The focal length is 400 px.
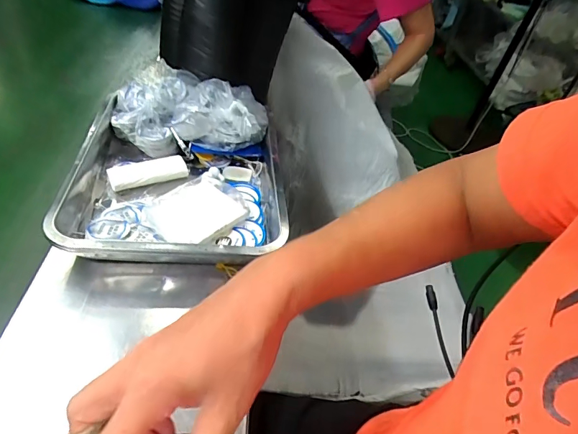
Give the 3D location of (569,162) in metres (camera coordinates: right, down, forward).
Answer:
(0.150, -0.029, 0.217)

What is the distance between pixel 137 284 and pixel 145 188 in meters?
0.145

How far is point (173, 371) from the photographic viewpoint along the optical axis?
196 millimetres

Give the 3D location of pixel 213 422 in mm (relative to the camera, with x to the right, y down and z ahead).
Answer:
(-37, 101, 199)

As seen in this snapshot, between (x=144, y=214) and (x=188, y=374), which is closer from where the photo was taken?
(x=188, y=374)

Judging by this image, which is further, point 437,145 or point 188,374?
point 437,145

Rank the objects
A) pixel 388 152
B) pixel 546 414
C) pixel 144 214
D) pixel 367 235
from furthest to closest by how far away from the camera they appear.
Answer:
pixel 388 152, pixel 144 214, pixel 367 235, pixel 546 414

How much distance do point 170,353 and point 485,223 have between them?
22.4cm

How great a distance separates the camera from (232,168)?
0.626m

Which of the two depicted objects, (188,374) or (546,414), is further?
(188,374)

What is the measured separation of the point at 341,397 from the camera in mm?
981

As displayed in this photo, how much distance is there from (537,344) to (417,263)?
13.0 cm

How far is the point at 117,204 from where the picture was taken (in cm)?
53.2

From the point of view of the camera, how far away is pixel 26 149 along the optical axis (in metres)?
0.674

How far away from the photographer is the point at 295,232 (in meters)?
1.031

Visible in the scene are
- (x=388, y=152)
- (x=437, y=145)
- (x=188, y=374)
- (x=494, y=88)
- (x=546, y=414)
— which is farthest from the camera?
(x=437, y=145)

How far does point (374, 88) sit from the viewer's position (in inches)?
43.65

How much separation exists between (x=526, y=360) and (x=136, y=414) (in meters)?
0.176

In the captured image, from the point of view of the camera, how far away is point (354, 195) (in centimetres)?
97.8

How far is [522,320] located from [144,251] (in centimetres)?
35.3

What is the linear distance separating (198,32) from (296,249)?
542 mm

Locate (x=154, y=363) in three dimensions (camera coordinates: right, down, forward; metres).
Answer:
(-0.067, 0.073, 0.201)

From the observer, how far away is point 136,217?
20.21 inches
